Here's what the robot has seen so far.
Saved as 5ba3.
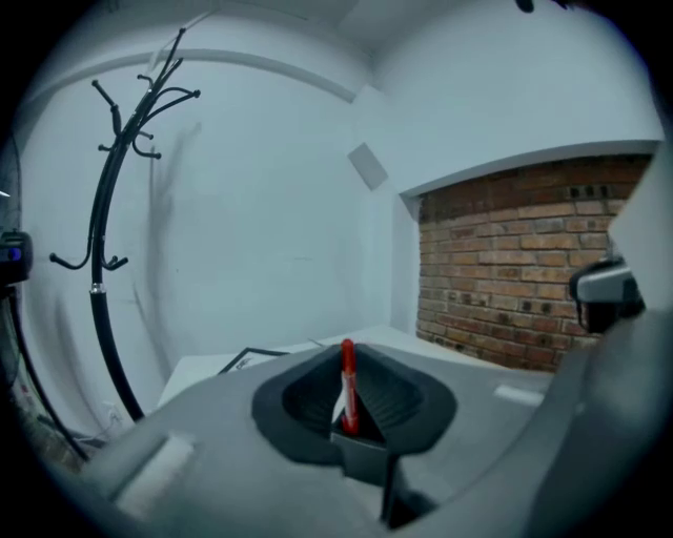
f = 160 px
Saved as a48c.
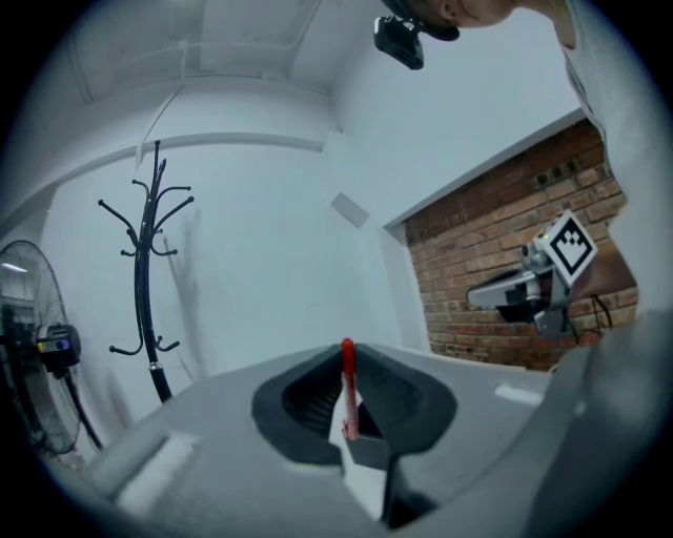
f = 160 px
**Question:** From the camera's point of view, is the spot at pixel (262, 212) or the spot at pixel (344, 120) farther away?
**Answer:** spot at pixel (344, 120)

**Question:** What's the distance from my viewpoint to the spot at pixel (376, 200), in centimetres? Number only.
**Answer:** 82.8

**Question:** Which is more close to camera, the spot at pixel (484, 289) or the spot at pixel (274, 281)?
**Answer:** spot at pixel (484, 289)

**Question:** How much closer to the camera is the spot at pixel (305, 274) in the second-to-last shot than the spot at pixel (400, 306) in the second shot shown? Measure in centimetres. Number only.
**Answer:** 15.0

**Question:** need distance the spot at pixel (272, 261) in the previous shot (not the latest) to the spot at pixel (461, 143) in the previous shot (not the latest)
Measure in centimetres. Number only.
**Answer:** 85.8

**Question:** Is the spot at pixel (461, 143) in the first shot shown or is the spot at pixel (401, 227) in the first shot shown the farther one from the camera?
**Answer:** spot at pixel (401, 227) in the first shot shown

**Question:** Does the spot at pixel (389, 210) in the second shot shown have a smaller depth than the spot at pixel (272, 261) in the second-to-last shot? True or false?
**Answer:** false

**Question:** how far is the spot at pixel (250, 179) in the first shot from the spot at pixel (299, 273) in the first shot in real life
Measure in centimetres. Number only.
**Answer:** 41.0

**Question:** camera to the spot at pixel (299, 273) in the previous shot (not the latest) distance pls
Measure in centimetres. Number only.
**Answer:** 61.7

